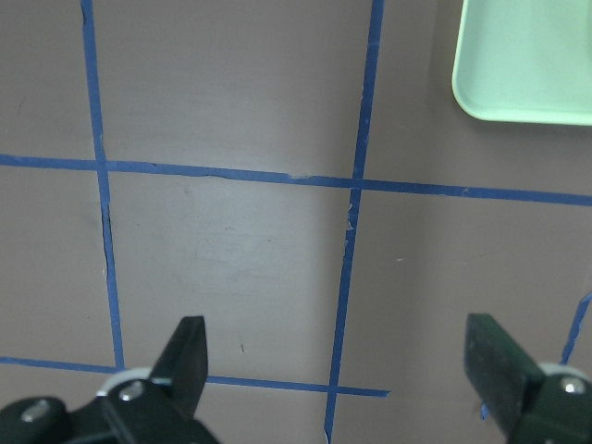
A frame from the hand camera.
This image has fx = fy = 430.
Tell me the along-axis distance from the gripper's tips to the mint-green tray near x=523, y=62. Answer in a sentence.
The fingertips would draw level with the mint-green tray after a forward move of 9.3 in.
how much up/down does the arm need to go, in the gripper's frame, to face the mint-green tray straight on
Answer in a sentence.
Measured in the wrist cam image, the mint-green tray's vertical distance from the end effector's aim line is 5.0 in up.
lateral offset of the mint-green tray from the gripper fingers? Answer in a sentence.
With respect to the gripper tips, the lateral displacement of the mint-green tray is 6.6 in right.
